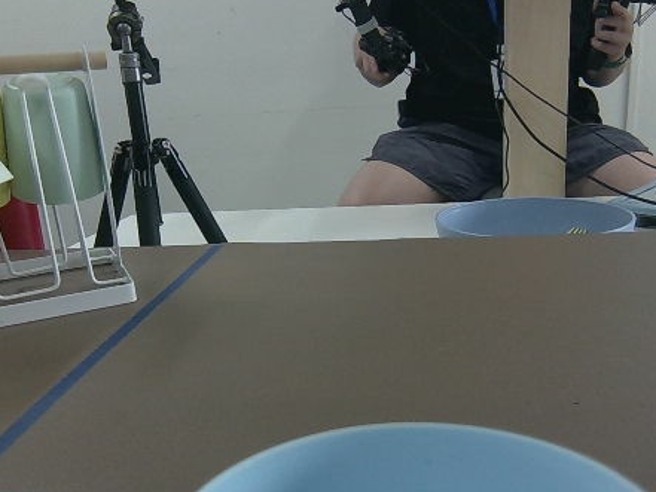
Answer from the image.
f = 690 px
Comparing how far pixel x=393, y=213 and pixel x=152, y=431 are from the camera, the farther is pixel x=393, y=213.
For pixel x=14, y=491 versus pixel x=637, y=397, the deeper object is pixel x=637, y=397.
Judging by eye, pixel x=66, y=443 is 307 millimetres from the camera.
Along the camera's viewing axis, pixel x=222, y=5 is 2371 millimetres out.
